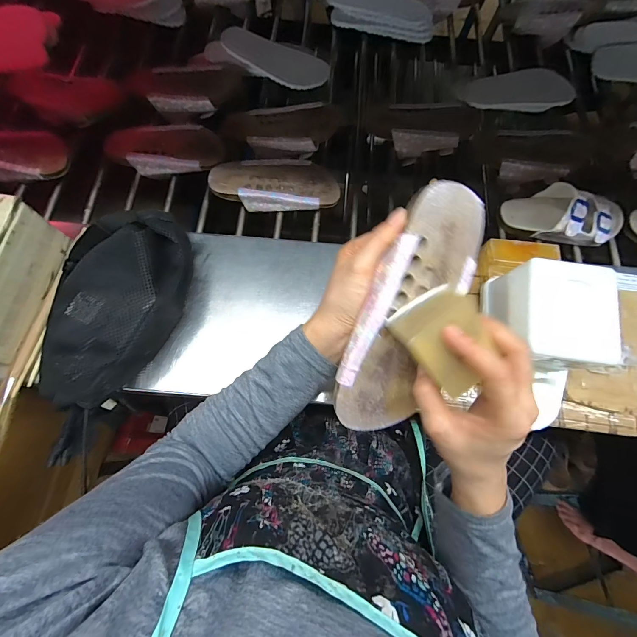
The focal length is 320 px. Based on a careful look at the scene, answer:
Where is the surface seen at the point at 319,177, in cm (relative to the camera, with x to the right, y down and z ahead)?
(0.1, -23.8, 54.3)

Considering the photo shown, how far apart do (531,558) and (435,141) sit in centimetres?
128.4

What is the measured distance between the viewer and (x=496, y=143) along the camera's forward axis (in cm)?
57.6

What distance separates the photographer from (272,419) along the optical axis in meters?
0.310

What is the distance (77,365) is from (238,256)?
0.784 feet

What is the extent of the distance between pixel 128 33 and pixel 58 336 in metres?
0.708

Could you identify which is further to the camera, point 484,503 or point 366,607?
point 484,503

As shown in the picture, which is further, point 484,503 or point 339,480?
point 339,480

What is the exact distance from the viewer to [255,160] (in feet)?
1.808

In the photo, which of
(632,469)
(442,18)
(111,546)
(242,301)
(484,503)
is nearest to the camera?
(111,546)

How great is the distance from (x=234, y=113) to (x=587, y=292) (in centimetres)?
62.2

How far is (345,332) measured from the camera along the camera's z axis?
0.901ft

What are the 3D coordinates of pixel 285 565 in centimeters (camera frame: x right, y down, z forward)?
(-1.8, 13.2, 17.3)

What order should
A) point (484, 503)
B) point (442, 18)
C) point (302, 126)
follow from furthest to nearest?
point (442, 18) > point (302, 126) > point (484, 503)

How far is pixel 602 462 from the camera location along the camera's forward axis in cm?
75.4

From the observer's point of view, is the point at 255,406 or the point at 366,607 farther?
the point at 255,406

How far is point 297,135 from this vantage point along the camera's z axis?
569 millimetres

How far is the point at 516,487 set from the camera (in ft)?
1.558

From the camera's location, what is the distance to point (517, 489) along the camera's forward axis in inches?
18.65

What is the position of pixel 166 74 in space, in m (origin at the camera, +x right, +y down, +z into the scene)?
(-0.295, -0.472, 0.624)

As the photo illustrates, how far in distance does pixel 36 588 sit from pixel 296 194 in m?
0.519

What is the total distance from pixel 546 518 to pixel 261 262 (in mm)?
1350

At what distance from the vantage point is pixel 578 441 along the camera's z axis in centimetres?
111.6
